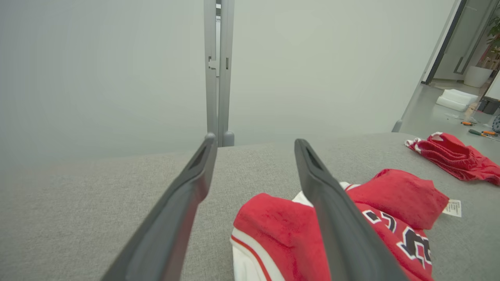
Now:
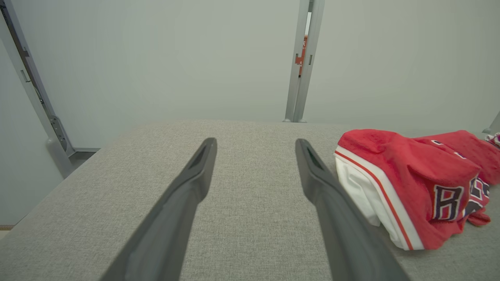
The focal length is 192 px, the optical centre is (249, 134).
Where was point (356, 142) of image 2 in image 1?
[258, 225]
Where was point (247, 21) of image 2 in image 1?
[135, 14]
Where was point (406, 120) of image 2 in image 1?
[331, 121]
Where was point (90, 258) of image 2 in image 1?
out of view
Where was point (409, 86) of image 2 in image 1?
[331, 88]
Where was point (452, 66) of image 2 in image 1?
[367, 66]
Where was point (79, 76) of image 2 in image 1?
out of view
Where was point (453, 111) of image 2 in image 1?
[370, 108]
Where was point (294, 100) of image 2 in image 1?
[215, 111]
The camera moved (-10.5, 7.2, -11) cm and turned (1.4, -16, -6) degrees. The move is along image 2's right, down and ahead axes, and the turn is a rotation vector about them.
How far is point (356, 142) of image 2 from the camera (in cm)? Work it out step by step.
Same point in image 1: (258, 225)
Lens distortion: small
With the camera's turn undone = (258, 225) rotated by (-1.4, 16, 6) degrees = (304, 239)
Parallax in y = 239 - 142 = 97 px
Pixels from centre = 239 - 134 = 105 px
Depth = (focal length * move down - pixels from centre * move ahead) / parallax = (192 * 7.2 - 105 * (-11)) / 97 = (1382.4 - (-1155)) / 97 = 2537.4 / 97 = 26.2 cm
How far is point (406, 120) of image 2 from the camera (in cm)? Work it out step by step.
Same point in image 1: (331, 121)
Lens distortion: small
With the camera's turn undone = (331, 121) rotated by (-1.4, 16, 6) degrees = (406, 137)
Parallax in y = 137 - 120 = 17 px
Pixels from centre = 137 - 134 = 3 px
Depth = (focal length * move down - pixels from centre * move ahead) / parallax = (192 * 7.2 - 3 * (-11)) / 17 = (1382.4 - (-33)) / 17 = 1415.4 / 17 = 83.3 cm
